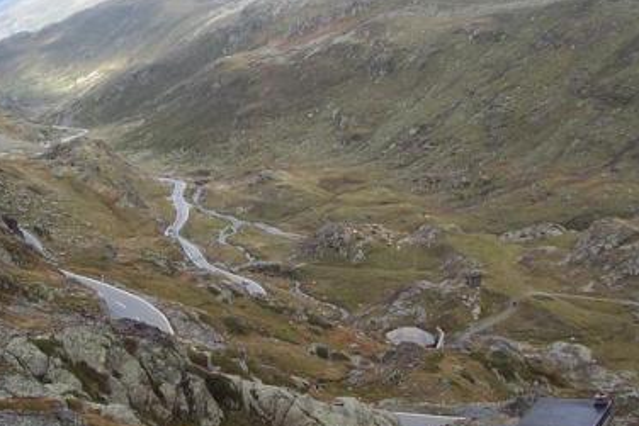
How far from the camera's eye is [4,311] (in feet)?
236

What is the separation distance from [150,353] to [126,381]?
3582 millimetres

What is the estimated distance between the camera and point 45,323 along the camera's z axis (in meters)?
68.0

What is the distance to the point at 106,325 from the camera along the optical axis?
6744 cm

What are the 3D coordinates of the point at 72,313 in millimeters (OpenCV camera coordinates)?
(-22496, 9059, 78444)

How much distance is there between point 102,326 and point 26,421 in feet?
68.7

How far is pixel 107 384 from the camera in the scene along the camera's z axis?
6097 cm

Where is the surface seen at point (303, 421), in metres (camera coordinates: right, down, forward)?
(-1.28, 14.87, 63.66)

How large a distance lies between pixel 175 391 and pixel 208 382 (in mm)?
3746

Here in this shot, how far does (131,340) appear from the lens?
65.8 metres

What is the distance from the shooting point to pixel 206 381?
219ft

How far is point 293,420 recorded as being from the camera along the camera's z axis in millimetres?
64178

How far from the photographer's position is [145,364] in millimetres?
64362

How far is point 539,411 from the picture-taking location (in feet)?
272

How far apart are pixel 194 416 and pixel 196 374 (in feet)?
13.8

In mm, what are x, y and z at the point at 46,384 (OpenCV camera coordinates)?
(-17783, 11117, 56462)
